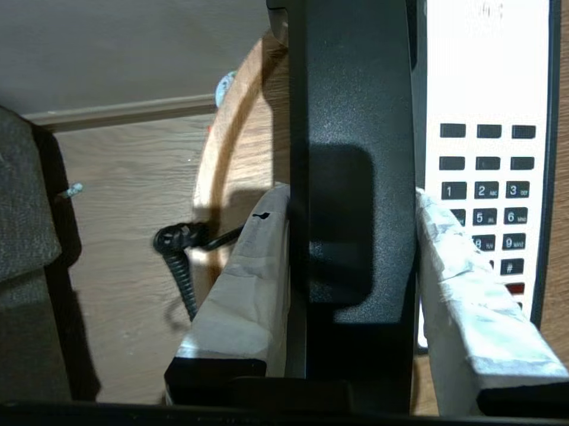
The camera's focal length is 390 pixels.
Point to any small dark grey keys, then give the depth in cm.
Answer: column 488, row 189, 20.4 cm
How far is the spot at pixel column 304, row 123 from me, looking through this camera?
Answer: Close to 12.0 cm.
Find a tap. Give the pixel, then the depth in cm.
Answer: I can't spot any tap.
